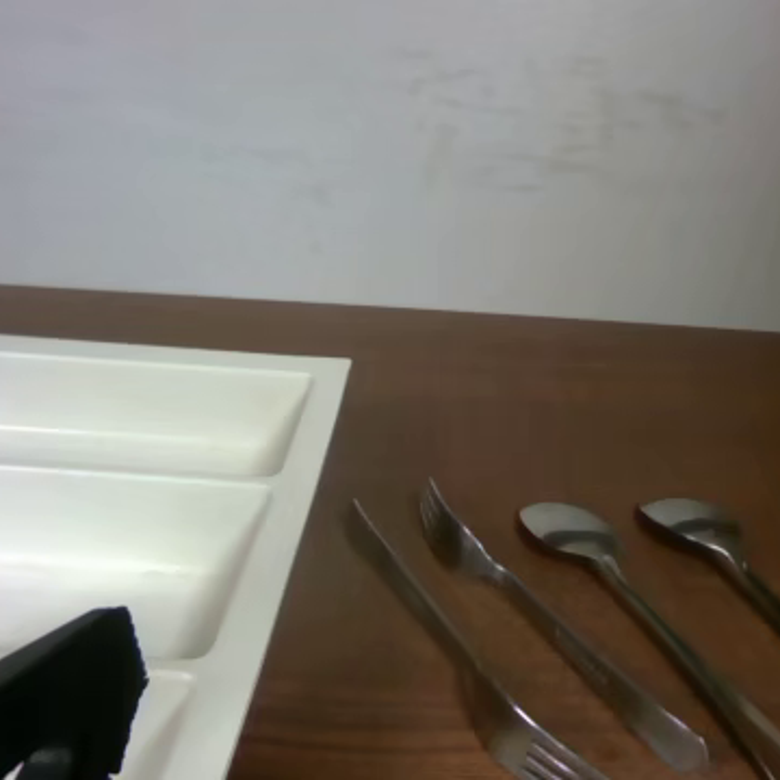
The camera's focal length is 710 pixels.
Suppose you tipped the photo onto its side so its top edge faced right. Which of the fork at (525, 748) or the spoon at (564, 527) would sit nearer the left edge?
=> the fork
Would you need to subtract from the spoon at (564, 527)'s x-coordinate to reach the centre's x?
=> yes
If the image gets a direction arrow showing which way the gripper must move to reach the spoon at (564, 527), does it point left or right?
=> right
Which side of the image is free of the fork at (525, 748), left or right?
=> left
